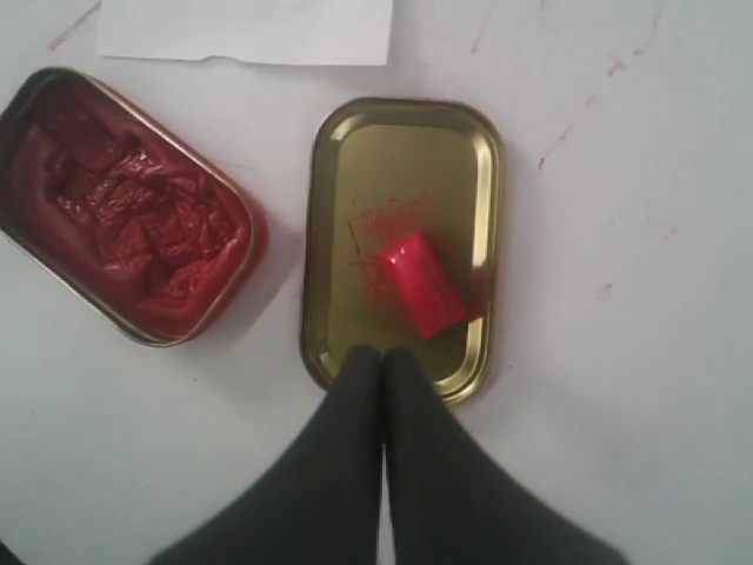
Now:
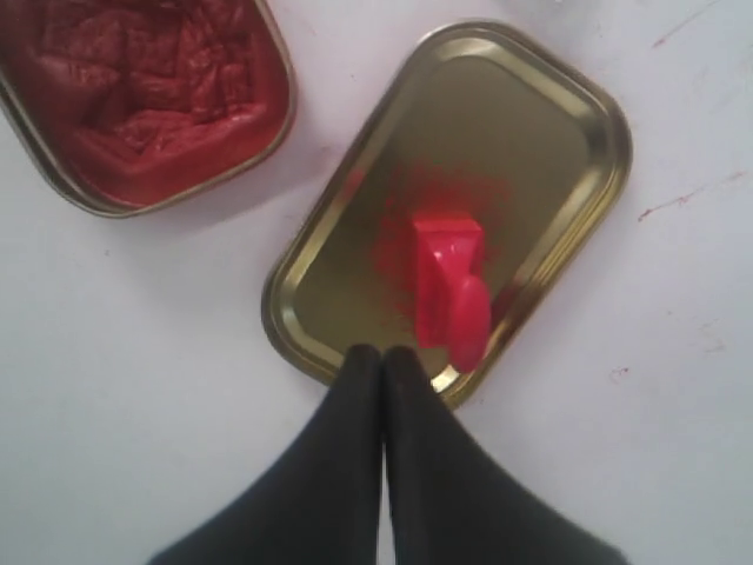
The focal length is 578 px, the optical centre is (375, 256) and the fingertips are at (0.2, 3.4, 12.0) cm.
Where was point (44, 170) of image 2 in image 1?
[129, 335]
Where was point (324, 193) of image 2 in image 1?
[306, 266]
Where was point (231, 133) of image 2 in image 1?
[229, 255]
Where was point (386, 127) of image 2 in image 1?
[326, 202]
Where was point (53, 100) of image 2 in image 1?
[120, 290]
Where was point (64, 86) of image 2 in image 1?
[122, 278]
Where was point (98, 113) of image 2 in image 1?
[149, 285]
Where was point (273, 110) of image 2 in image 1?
[246, 227]
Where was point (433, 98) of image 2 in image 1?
[346, 166]
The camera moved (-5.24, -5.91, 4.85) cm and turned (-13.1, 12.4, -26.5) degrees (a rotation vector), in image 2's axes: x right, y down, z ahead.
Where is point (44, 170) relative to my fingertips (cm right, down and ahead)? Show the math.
In image 1: (129, 335)
Lens distortion: small
Without the rotation = (129, 335) rotated by (13.1, -12.4, 26.5) degrees = (-18, 40)
Shift in y = 40 − 170 = -130 px
Pixels from centre = 40 − 256 = -216 px
Depth = (focal length × move down − pixels from centre × move ahead) ÷ shift = (578 × (-5.91) − (-216) × 4.85) ÷ (-130) = (-3415.98 − (-1047.6)) ÷ (-130) = -2368.38 ÷ (-130) = 18.2 cm
Right of the camera = (x − centre x) × depth ÷ focal length = (44 − 375) × 18.2 ÷ 578 = -10.4 cm
Down from the camera = (y − centre y) × depth ÷ focal length = (170 − 256) × 18.2 ÷ 578 = -2.7 cm
From the fingertips = (right, down, depth) − fingertips = (-10.4, -2.7, 18.2) − (0.2, 3.4, 12.0) = (-10.6, -6.1, 6.2) cm
Between the fingers? no
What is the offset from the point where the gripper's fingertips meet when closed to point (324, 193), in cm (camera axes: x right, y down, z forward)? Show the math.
In image 1: (306, 266)
Lens distortion: small
Without the rotation = (306, 266) rotated by (13.1, -12.4, 26.5) degrees = (209, 68)
Shift in y = 68 − 193 = -125 px
Pixels from centre = 68 − 256 = -188 px
Depth = (focal length × move down − pixels from centre × move ahead) ÷ shift = (578 × (-5.91) − (-188) × 4.85) ÷ (-125) = (-3415.98 − (-911.8)) ÷ (-125) = -2504.18 ÷ (-125) = 20.0 cm
Right of the camera = (x − centre x) × depth ÷ focal length = (324 − 375) × 20.0 ÷ 578 = -1.8 cm
Down from the camera = (y − centre y) × depth ÷ focal length = (193 − 256) × 20.0 ÷ 578 = -2.2 cm
From the fingertips = (right, down, depth) − fingertips = (-1.8, -2.2, 20.0) − (0.2, 3.4, 12.0) = (-2.0, -5.6, 8.0) cm
Between the fingers? no
